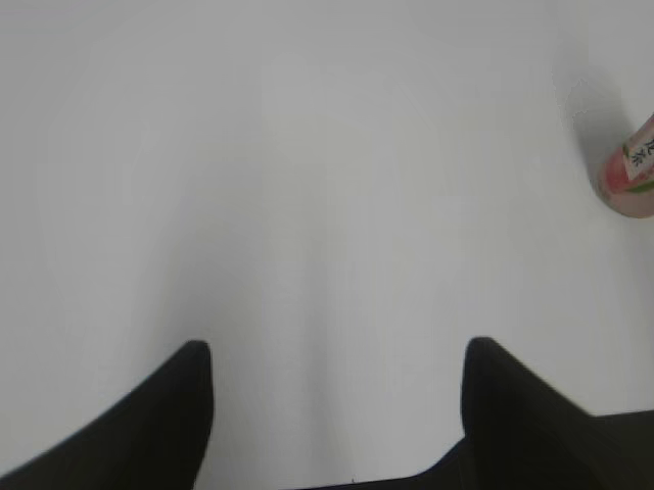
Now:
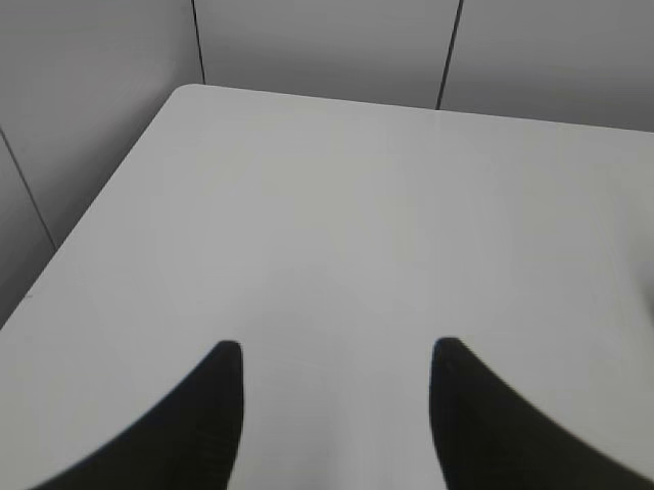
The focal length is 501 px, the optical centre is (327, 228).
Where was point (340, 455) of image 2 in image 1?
[293, 381]
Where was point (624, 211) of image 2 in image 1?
[555, 35]
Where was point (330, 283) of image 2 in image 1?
[249, 193]
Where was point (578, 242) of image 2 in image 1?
[509, 84]
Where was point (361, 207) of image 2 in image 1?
[267, 89]
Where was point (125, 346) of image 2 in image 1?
[32, 320]
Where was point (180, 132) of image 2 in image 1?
[22, 25]
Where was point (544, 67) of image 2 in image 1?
out of view
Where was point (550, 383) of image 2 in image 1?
[490, 254]
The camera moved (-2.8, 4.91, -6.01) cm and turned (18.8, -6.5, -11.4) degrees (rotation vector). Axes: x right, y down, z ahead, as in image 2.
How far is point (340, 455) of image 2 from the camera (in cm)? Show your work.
Same point in image 1: (293, 381)
Lens distortion: small
Corrected for the turn = (293, 381) rotated by (-18.8, 6.5, 11.4) degrees = (296, 580)
Disparity in y = 580 - 455 = 125 px
Pixels from centre = 580 - 228 = 352 px
Depth = (focal length × move down - pixels from centre × move ahead) / disparity = (501 × 4.91 - 352 × (-6.01)) / 125 = (2459.91 - (-2115.52)) / 125 = 4575.43 / 125 = 36.6 cm
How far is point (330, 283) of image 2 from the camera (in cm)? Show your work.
Same point in image 1: (249, 193)
Lens distortion: small
Corrected for the turn = (249, 193) rotated by (-18.8, 6.5, 11.4) degrees = (297, 349)
Disparity in y = 349 - 283 = 66 px
Pixels from centre = 349 - 228 = 121 px
Depth = (focal length × move down - pixels from centre × move ahead) / disparity = (501 × 4.91 - 121 × (-6.01)) / 66 = (2459.91 - (-727.21)) / 66 = 3187.12 / 66 = 48.3 cm
